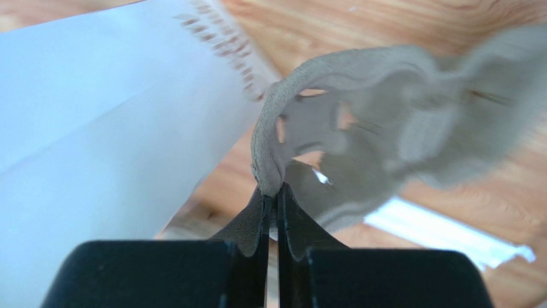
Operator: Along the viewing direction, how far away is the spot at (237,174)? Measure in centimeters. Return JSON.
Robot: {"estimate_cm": 37.3}
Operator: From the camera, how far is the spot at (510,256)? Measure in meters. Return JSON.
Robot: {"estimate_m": 0.305}
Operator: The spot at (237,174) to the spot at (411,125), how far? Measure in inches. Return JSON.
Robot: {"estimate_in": 9.0}
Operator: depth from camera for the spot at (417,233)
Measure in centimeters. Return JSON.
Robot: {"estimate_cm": 32.9}
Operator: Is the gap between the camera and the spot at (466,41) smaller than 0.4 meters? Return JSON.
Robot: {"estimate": true}
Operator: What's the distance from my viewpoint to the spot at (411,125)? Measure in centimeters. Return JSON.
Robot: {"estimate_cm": 22.0}
